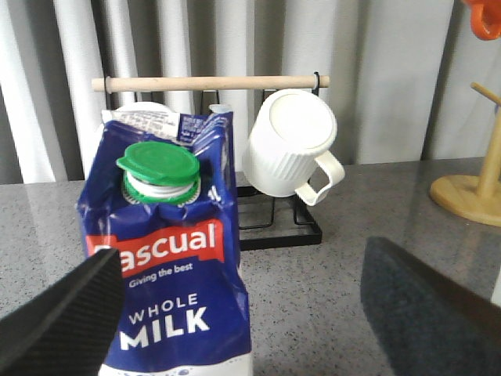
Q1. Which fits the blank to make this false, farther from or closer to: 'the green cap at 159,164 is ___ the camera than the cup'?
A1. Farther from.

Q2. To slide the green cap at 159,164 toward the cup, which way do I push it, left or right, from the camera's view?
A2. Right.

Q3. Sweeping your eyes right to left across the picture, which one do you see second, the green cap at 159,164 or the cup?
A3. The green cap.

Q4. Suppose the lens is sharp at the distance of the green cap at 159,164. Is the cup blurry from being behind the focus or in front of the focus?
A4. Behind the focus.

